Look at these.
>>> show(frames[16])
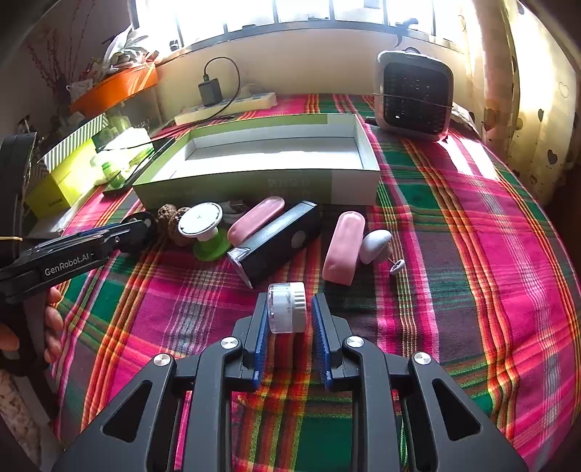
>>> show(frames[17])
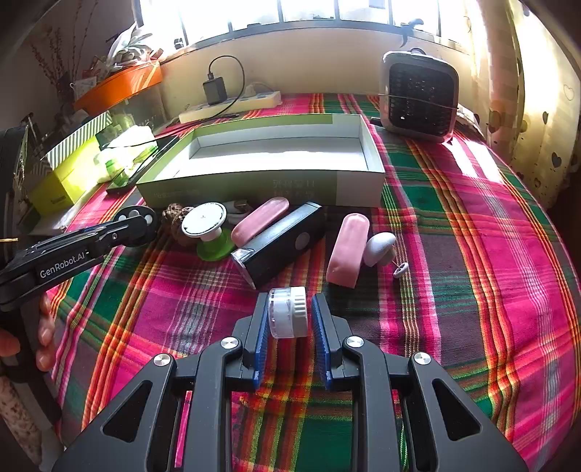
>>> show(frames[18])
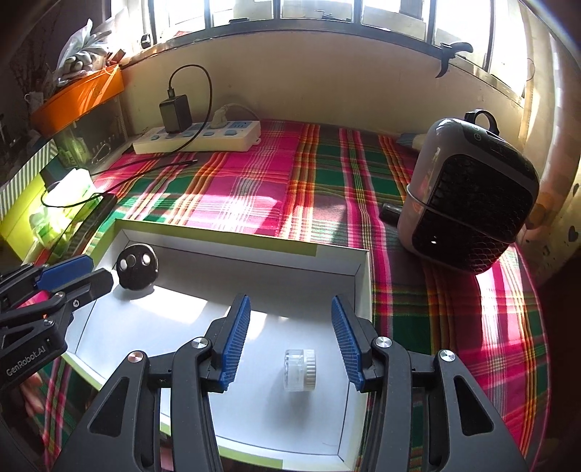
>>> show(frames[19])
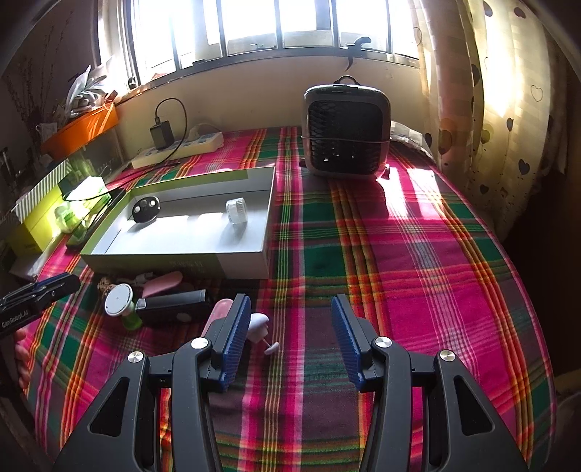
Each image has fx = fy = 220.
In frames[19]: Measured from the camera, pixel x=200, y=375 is 6.3 cm away.
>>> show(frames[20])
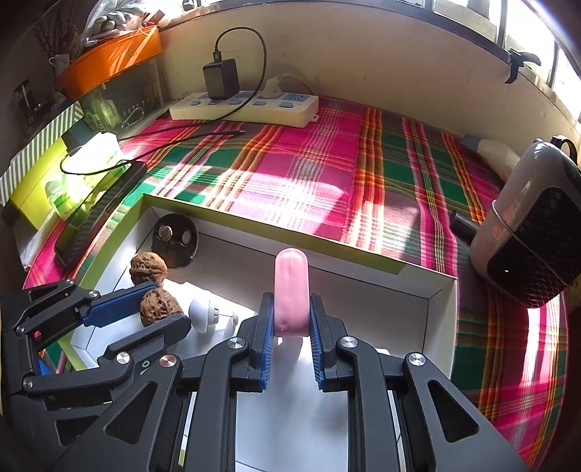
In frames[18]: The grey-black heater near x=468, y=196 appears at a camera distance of 12.2 cm.
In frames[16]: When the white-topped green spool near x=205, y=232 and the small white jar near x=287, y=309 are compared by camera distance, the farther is the white-topped green spool.
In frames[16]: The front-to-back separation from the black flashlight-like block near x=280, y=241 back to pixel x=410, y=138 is 13.3 cm.
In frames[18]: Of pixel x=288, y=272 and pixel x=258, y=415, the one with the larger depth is pixel x=288, y=272.
